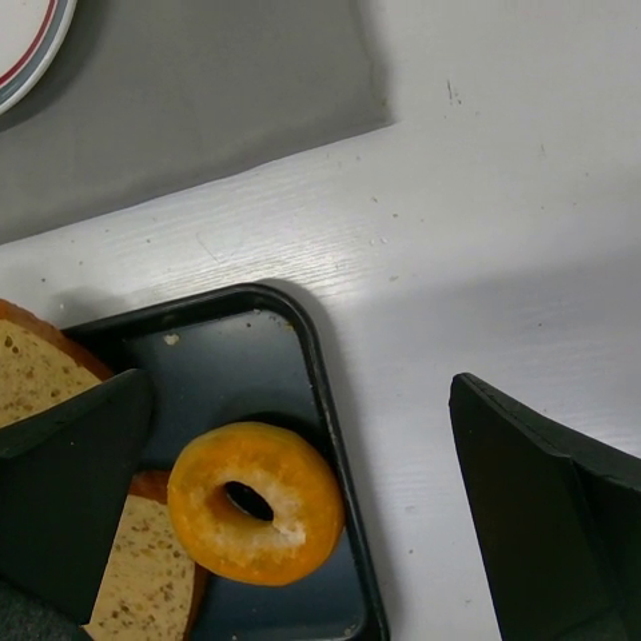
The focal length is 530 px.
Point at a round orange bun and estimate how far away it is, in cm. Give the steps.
Location: (245, 548)
Edge pixels: (170, 504), (342, 504)
Apparent span = 342 - 170 = 172 px
Actual span: about 9.3 cm
Depth = focal length * actual span / apparent span = 530 * 9.3 / 172 = 28.7 cm
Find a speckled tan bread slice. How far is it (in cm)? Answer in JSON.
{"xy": [152, 586], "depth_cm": 31.5}
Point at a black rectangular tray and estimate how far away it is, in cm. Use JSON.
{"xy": [230, 354], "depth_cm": 31.1}
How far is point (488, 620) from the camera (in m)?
0.298
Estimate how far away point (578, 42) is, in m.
0.253
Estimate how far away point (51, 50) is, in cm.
28.2
